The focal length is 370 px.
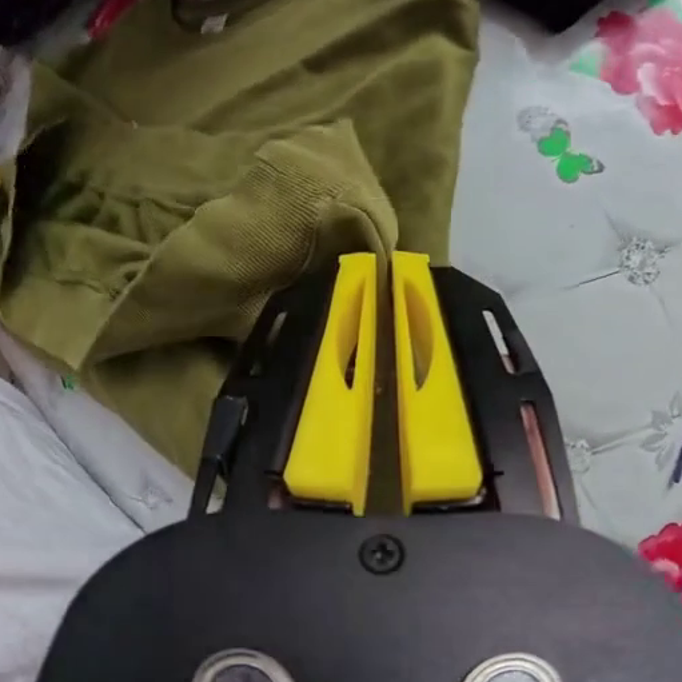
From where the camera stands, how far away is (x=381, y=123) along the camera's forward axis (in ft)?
0.710

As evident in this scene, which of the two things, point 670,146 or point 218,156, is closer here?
point 670,146

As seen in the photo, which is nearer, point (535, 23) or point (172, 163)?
point (535, 23)

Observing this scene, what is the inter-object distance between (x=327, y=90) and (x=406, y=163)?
91mm

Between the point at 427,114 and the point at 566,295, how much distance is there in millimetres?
146

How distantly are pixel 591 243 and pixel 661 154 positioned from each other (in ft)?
0.294

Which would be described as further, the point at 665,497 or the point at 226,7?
the point at 226,7

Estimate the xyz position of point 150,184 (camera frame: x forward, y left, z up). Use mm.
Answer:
(276, 165, 125)

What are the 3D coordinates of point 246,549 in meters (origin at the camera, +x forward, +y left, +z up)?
(0.053, 0.015, -0.032)

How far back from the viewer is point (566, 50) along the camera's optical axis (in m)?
0.185

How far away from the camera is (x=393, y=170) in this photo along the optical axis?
21.3 cm

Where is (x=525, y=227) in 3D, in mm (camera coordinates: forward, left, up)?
(208, -116, 68)

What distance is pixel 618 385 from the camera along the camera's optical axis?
195 mm

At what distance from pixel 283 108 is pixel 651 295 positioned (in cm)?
29.2

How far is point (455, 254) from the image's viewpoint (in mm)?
223

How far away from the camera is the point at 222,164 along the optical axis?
25.8 cm

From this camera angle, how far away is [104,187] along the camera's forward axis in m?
0.292

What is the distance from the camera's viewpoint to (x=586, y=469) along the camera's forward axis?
0.203 meters

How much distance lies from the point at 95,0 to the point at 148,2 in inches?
10.03

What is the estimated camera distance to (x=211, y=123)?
265mm

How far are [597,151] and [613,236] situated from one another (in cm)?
6.0
